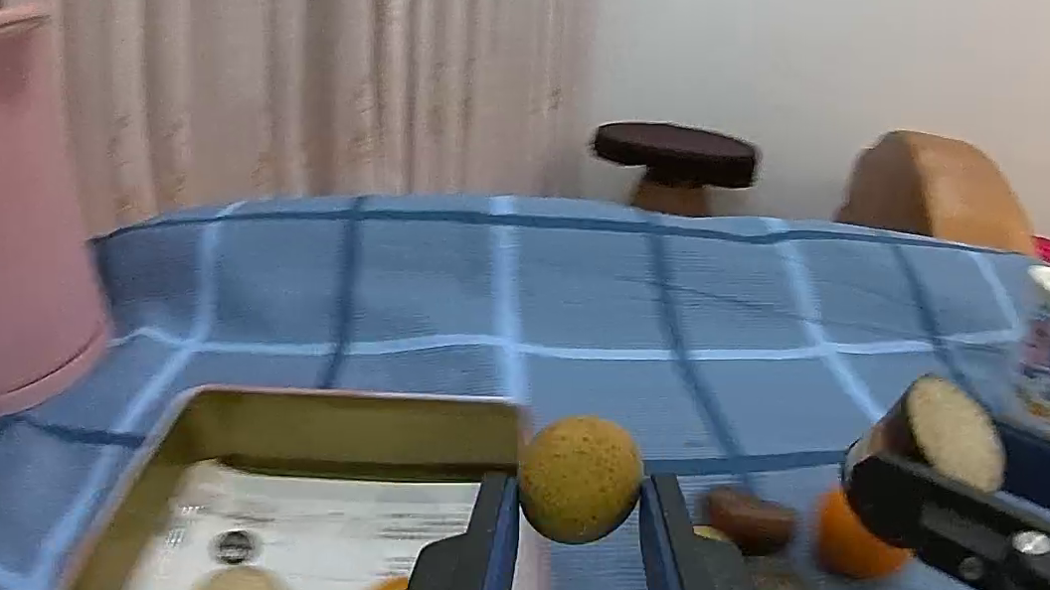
If this photo were printed on clear film and viewed from the front, would the yellow-green fruit seen at (580, 473) be on the right or left of the orange seen at (845, 549)?

left

If this camera image were flipped horizontally twice, which side of the yellow-green fruit seen at (580, 473) would the orange seen at (845, 549) be on: right or left?

right

